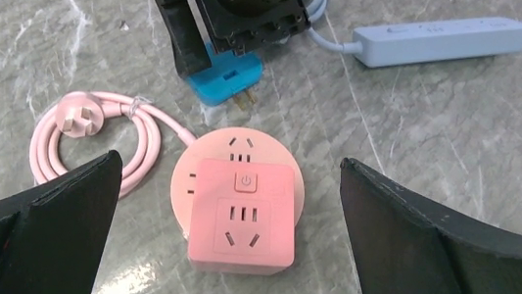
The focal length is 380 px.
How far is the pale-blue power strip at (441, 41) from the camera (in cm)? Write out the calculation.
True size ≈ 3.7 cm
Opposite edges: (440, 21), (443, 59)
Size in the image = √((443 − 440)² + (59 − 21)²) = 38 px
Distance = focal length × true size / size in the image = 380 × 3.7 / 38 = 37.0 cm
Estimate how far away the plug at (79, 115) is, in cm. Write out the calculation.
True size ≈ 3.7 cm
Opposite edges: (55, 115), (104, 115)
Size in the image = 104 − 55 = 49 px
Distance = focal length × true size / size in the image = 380 × 3.7 / 49 = 28.7 cm
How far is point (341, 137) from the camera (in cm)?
34.6
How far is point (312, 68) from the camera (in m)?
0.38
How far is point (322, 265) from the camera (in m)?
0.29
